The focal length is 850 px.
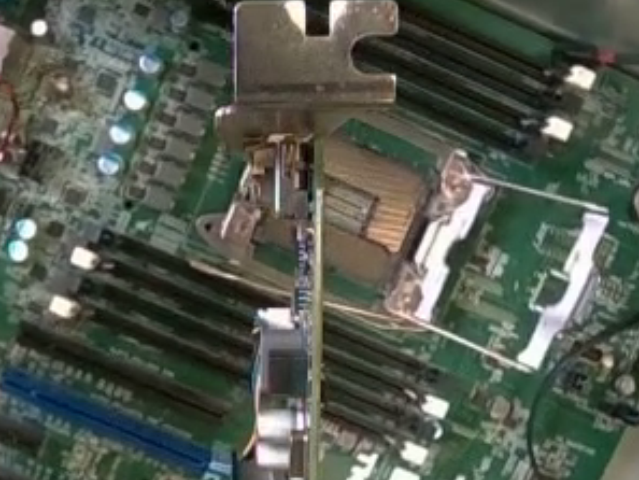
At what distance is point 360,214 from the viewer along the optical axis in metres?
0.34

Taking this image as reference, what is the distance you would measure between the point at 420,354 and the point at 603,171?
0.329ft

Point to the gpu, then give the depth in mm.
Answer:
(278, 390), 149 mm

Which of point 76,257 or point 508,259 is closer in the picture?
point 76,257

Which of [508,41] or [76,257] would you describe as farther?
[508,41]

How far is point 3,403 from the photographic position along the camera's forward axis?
327mm

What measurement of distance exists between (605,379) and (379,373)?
9.1 centimetres

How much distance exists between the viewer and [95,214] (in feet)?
1.08

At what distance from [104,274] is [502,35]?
0.18m

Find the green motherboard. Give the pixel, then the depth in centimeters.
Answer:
(84, 108), 32.9 centimeters

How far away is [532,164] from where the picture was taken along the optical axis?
34.7 centimetres

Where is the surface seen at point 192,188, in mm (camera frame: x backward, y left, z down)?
(-334, 50, -20)

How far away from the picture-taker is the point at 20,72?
32.5cm

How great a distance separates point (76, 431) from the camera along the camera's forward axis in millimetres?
330

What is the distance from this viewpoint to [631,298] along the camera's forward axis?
354mm

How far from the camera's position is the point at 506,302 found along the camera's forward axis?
348 millimetres

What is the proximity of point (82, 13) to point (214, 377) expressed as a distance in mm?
151

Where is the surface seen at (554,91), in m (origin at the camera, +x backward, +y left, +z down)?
(-0.337, -0.086, -0.054)

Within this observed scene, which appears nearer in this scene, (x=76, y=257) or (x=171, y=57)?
(x=76, y=257)

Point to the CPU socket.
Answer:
(437,242)
